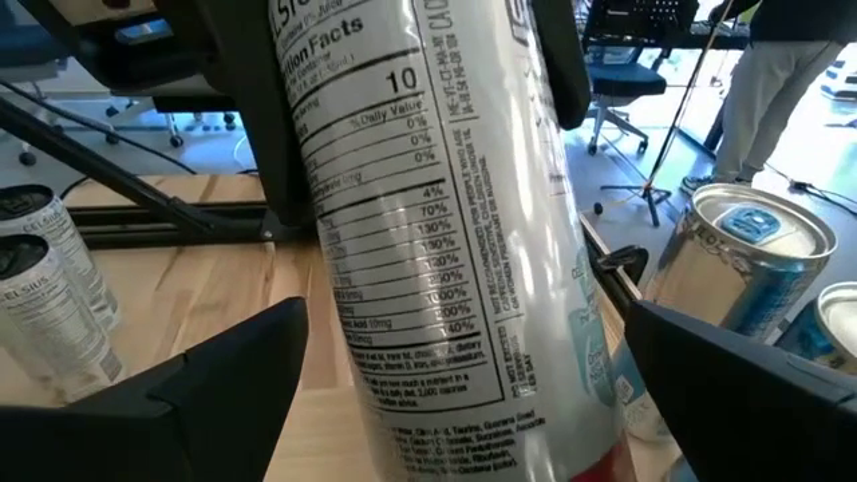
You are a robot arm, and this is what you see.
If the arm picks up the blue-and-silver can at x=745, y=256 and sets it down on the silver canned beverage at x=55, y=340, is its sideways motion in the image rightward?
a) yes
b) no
b
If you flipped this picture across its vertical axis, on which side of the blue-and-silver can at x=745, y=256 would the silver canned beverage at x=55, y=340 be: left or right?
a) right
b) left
a
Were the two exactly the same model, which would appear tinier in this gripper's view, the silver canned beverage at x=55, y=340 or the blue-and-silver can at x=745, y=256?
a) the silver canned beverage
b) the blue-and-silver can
a
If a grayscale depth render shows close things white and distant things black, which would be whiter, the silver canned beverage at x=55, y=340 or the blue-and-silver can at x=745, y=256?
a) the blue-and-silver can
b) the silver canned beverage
a
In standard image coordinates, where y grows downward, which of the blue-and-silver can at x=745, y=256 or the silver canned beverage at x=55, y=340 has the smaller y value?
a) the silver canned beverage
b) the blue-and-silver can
b
